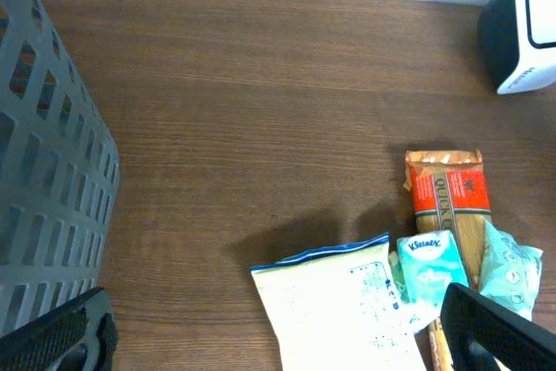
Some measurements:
Which way must you shift to be aligned with the white-and-blue crinkled snack bag @ [510, 277]: left or right?
=> Right.
Along the gripper's pointing direction, would the white-and-blue crinkled snack bag @ [510, 277] lie beyond a 30 centimetres advance?
=> Nope.
